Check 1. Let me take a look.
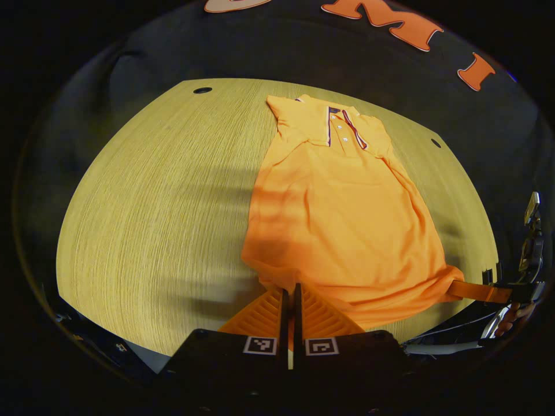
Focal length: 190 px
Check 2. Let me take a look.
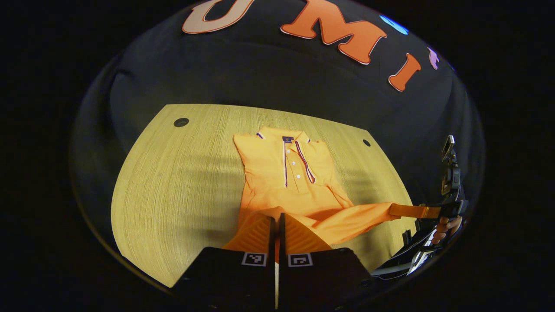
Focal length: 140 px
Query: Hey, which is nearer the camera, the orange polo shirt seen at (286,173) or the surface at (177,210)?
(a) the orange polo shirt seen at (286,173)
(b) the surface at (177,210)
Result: b
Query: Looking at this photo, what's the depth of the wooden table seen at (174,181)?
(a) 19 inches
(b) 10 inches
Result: b
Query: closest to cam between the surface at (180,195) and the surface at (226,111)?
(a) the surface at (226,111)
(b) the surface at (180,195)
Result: b
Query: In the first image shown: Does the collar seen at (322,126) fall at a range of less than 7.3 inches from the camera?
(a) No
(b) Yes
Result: a
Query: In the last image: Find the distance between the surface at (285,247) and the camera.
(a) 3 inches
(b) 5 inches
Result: a
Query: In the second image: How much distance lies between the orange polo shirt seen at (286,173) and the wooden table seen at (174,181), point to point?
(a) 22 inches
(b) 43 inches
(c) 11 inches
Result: c
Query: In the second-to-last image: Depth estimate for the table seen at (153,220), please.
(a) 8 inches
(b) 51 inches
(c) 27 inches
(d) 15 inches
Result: a
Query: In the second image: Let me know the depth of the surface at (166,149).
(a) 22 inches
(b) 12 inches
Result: b
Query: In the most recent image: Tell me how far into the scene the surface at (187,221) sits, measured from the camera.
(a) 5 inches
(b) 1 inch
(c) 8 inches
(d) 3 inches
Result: c
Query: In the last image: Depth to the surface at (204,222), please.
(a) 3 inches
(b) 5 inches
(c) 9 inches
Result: c
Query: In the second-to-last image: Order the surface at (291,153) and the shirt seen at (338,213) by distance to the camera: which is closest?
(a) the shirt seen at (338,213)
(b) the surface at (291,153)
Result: a
